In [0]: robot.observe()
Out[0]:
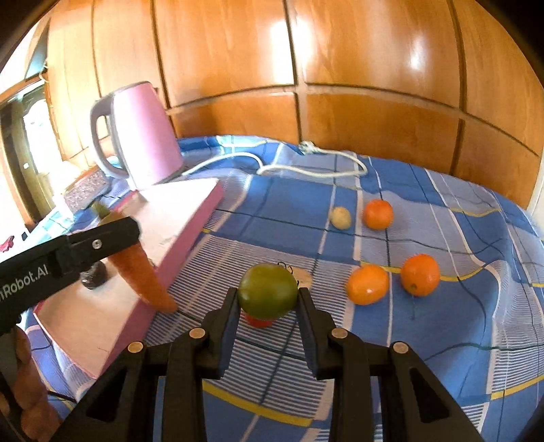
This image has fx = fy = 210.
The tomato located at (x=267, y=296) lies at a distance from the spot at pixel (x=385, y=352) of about 0.065 m.
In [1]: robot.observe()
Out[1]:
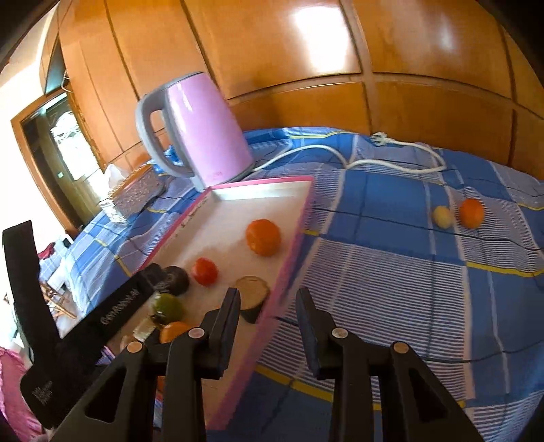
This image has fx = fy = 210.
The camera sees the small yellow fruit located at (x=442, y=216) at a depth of 0.182 m.
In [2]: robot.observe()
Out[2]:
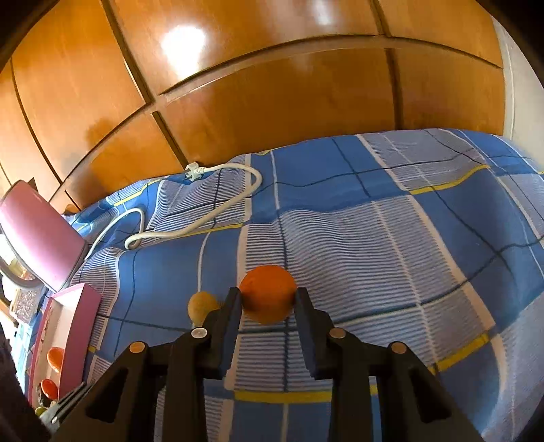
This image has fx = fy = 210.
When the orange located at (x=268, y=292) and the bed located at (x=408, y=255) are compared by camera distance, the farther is the bed.
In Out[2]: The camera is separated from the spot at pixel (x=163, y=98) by 0.254 m.
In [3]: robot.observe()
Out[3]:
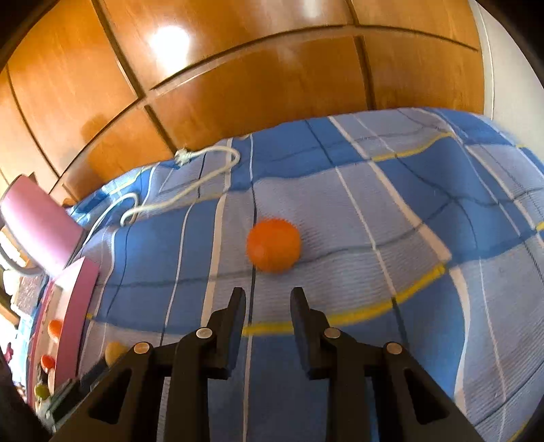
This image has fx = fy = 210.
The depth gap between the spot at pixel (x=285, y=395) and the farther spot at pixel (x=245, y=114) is 0.226 m.
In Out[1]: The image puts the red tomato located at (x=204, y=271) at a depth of 0.209 m.
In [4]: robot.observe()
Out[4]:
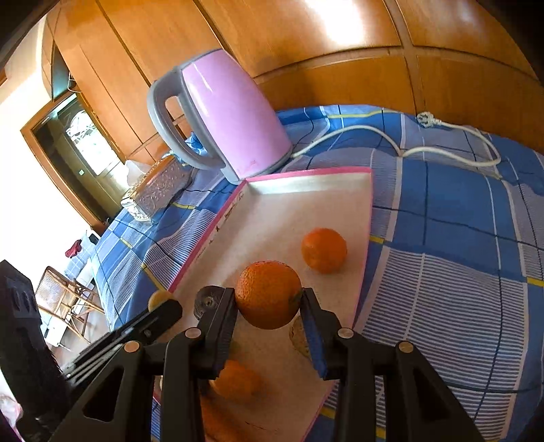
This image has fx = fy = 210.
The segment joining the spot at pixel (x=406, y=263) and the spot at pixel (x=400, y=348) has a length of 0.122 m.
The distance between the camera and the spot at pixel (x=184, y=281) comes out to 0.228 m.
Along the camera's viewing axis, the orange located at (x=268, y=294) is 0.103 m out.
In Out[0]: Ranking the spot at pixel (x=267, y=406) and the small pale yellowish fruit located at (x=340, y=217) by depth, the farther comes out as the small pale yellowish fruit located at (x=340, y=217).
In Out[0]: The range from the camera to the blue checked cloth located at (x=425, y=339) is 0.121 m.
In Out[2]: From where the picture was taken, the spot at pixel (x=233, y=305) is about 0.102 m away.
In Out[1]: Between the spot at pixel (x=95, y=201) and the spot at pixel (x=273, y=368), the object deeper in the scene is the spot at pixel (x=95, y=201).
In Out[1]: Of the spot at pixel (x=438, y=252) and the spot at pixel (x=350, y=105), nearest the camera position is the spot at pixel (x=438, y=252).
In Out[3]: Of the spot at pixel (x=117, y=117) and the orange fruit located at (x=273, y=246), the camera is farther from the spot at pixel (x=117, y=117).
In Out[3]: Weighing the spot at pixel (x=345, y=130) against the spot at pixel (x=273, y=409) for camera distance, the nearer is the spot at pixel (x=273, y=409).
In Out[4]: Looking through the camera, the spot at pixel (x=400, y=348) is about 0.061 m away.
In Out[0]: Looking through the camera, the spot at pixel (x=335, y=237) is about 0.232 m away.
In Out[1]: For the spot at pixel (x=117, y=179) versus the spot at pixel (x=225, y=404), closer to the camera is the spot at pixel (x=225, y=404).
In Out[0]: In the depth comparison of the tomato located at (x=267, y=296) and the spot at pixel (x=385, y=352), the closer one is the spot at pixel (x=385, y=352).
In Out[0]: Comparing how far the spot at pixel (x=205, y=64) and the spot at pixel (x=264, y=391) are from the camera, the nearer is the spot at pixel (x=264, y=391).
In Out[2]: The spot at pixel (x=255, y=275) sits 0.119 m from the camera.
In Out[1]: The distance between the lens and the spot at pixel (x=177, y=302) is 0.186 m.
